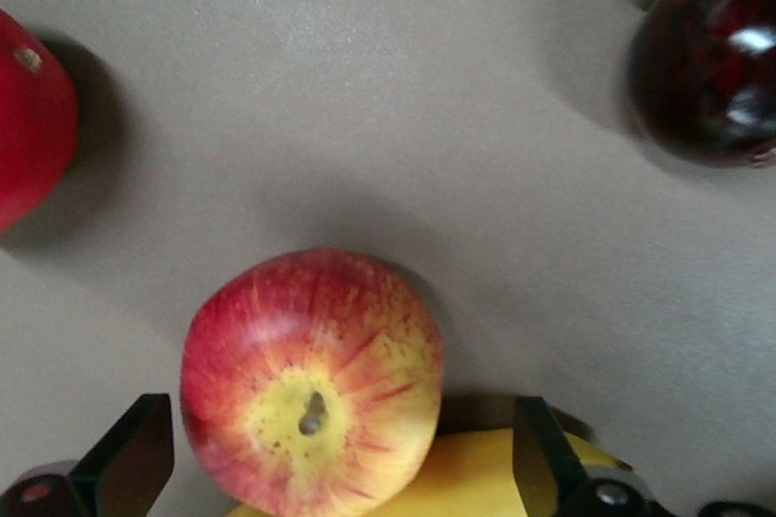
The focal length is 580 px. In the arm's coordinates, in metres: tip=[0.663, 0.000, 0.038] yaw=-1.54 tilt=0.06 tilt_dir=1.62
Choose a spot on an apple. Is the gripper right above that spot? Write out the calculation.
Apple: pixel (310, 384)
Spot straight below the gripper: (342, 428)
Error right in the picture ≈ -0.004 m
Error up in the picture ≈ 0.021 m
Picture right, in the arm's axes = (cos(yaw), sin(yaw)) = (cos(-1.54), sin(-1.54)) = (0.031, -1.000)
Picture up, in the arm's axes = (-sin(yaw), cos(yaw)) = (1.000, 0.031)
Move = error right × picture right + error up × picture up = -0.004 × (0.031, -1.000) + 0.021 × (1.000, 0.031) = (0.021, 0.005) m
New position = tip + move = (0.663, 0.000) + (0.021, 0.005) = (0.684, 0.005) m
Distance to move = √(0.021² + 0.005²) = 0.022 m
Lined up (within 0.02 m)? 0.022 ≥ 0.02, so no
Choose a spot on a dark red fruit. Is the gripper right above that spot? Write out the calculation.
Dark red fruit: pixel (746, 53)
Spot straight below the gripper: (342, 428)
Error right in the picture ≈ 0.102 m
Error up in the picture ≈ 0.099 m
Picture right, in the arm's axes = (cos(yaw), sin(yaw)) = (cos(-1.54), sin(-1.54)) = (0.031, -1.000)
Picture up, in the arm's axes = (-sin(yaw), cos(yaw)) = (1.000, 0.031)
Move = error right × picture right + error up × picture up = 0.102 × (0.031, -1.000) + 0.099 × (1.000, 0.031) = (0.102, -0.099) m
New position = tip + move = (0.663, 0.000) + (0.102, -0.099) = (0.765, -0.099) m
Distance to move = √(0.102² + (-0.099)²) = 0.142 m
Lined up (within 0.02 m)? 0.142 ≥ 0.02, so no
